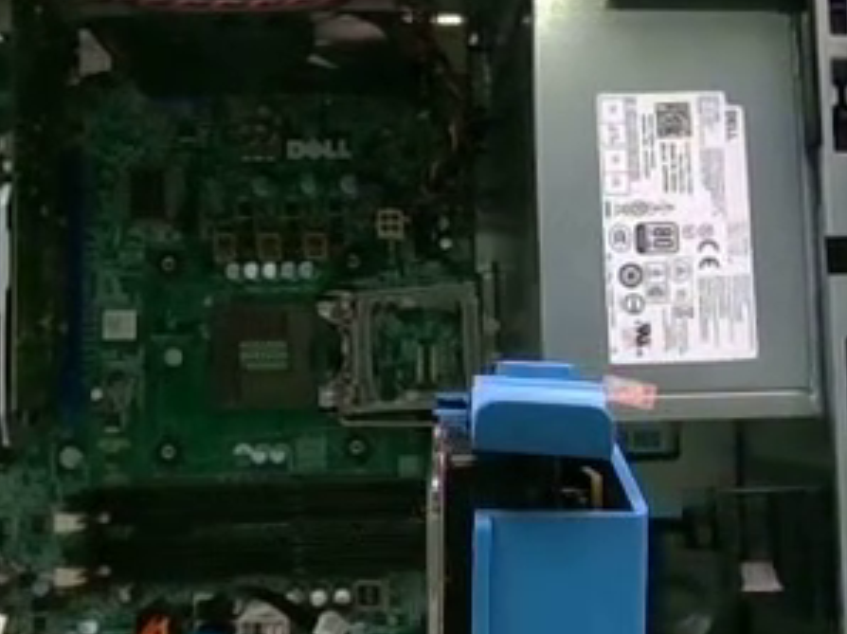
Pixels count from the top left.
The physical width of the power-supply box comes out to 0.079 metres.
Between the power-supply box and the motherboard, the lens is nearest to the power-supply box.
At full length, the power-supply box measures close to 0.119 metres.
